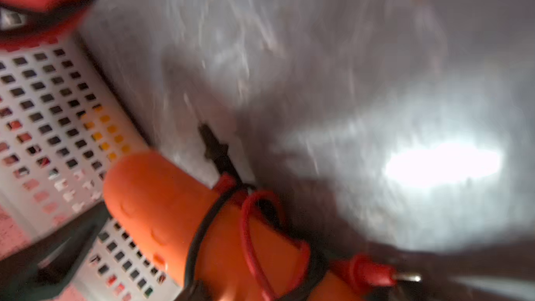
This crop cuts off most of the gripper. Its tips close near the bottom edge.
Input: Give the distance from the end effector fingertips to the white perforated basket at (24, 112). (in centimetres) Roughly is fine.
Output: It's 25cm.
